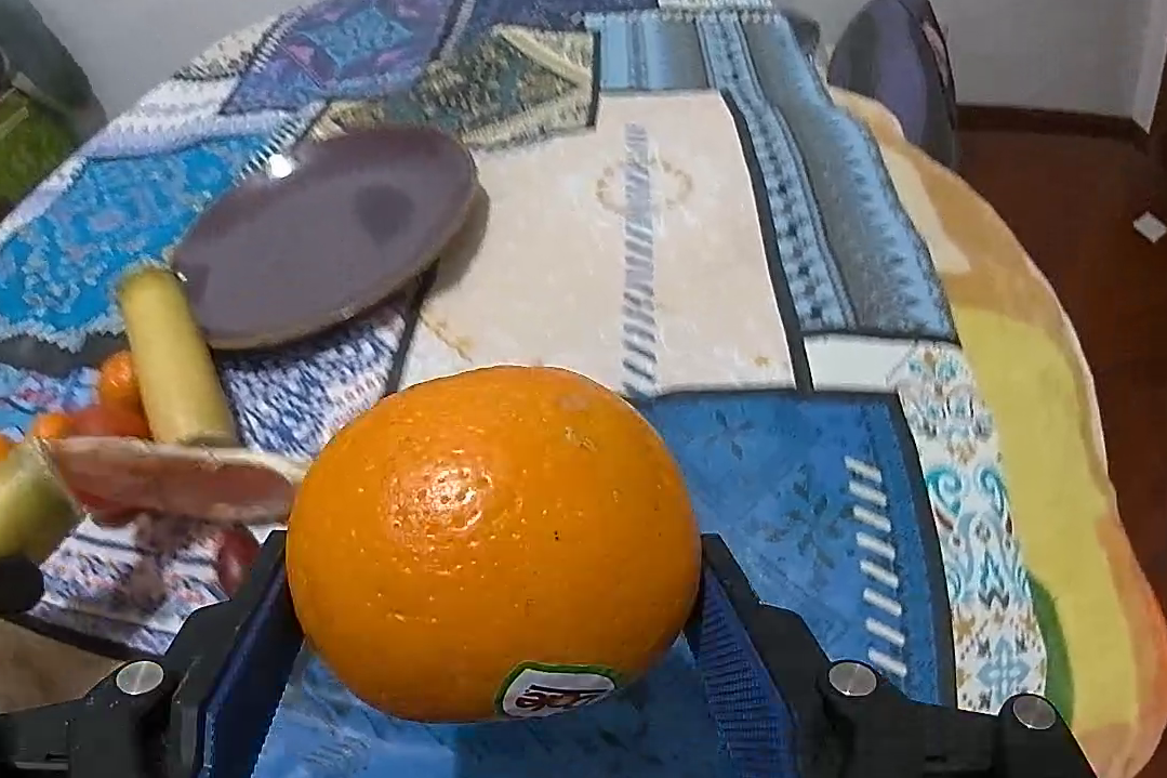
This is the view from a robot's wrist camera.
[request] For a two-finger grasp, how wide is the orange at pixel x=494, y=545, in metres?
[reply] I'd estimate 0.061 m.
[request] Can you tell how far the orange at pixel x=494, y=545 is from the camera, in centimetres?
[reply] 8.5 cm.
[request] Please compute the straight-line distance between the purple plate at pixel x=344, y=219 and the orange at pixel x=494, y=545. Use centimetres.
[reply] It comes to 32.2 cm.
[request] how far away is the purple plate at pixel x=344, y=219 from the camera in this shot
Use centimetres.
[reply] The purple plate at pixel x=344, y=219 sits about 37.4 cm away.
